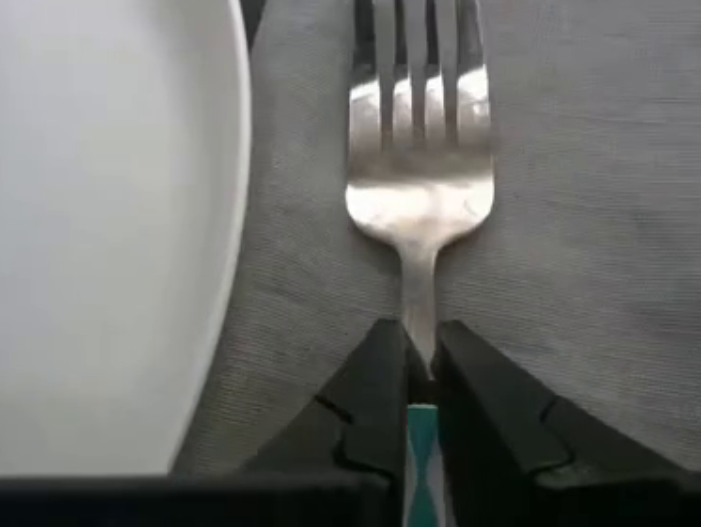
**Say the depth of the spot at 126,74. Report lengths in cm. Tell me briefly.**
12.9cm from the camera.

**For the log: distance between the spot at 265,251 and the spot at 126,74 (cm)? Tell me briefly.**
~4.9cm

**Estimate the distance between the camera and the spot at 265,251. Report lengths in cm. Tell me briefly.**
11.8cm or so.

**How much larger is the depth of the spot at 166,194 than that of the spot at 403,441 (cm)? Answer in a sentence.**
The spot at 166,194 is 4.5cm farther back.

